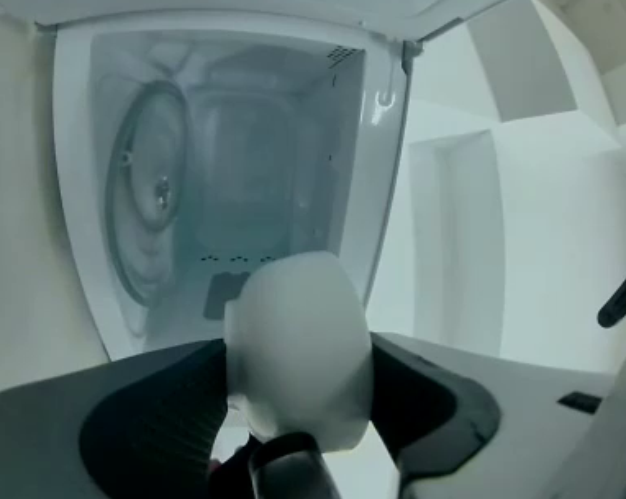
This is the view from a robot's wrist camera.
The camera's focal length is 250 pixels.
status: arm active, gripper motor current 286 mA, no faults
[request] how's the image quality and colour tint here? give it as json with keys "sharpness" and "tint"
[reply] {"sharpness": "a bit soft", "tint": "greenish-blue"}
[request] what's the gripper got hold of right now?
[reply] it's holding a smooth white rounded object that looks like a bowl or cup.
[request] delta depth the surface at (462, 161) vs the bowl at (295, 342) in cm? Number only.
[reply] 50.1
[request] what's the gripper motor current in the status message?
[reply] the gripper motor current is 286 mA.
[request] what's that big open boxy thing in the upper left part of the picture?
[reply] it looks like an open white microwave, seen sideways.
